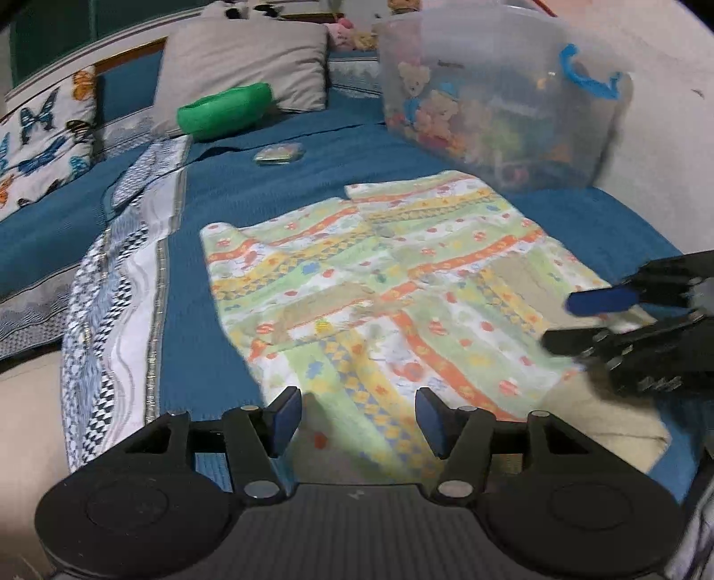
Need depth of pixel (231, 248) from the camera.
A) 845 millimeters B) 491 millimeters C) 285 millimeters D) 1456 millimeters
C
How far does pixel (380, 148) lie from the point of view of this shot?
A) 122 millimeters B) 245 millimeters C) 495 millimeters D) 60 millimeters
C
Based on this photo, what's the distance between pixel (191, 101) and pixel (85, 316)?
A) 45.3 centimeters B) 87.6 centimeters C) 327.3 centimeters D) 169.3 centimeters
B
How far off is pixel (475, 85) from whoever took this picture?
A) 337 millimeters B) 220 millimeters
A
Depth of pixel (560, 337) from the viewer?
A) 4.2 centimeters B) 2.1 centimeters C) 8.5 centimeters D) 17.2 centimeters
D
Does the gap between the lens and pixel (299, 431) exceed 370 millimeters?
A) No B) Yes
A
